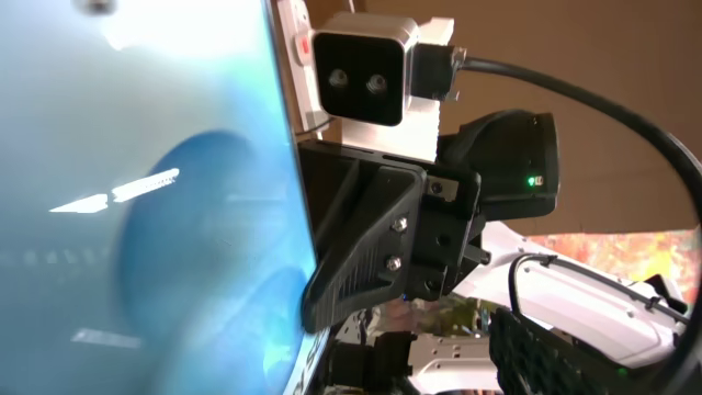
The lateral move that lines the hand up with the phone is 0.027 m left.
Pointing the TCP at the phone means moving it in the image up.
